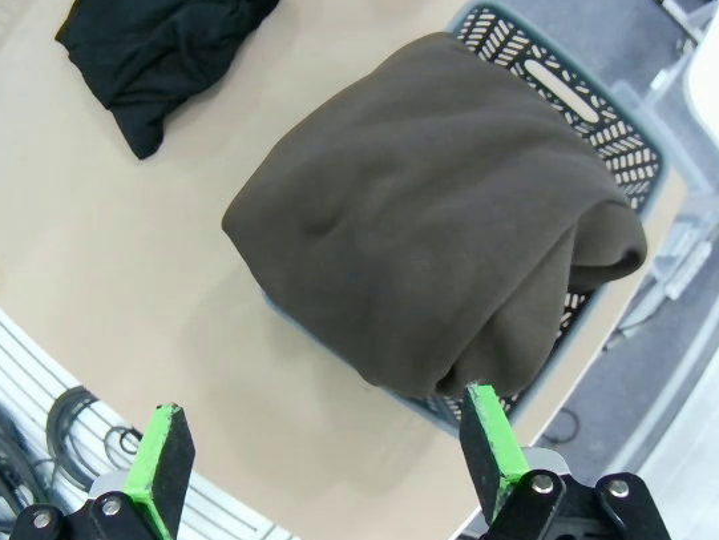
farther item, the surface at (685,313) vs the surface at (118,252): the surface at (685,313)
depth of the surface at (160,297): 0.45 meters
depth to the surface at (610,156): 0.42 meters
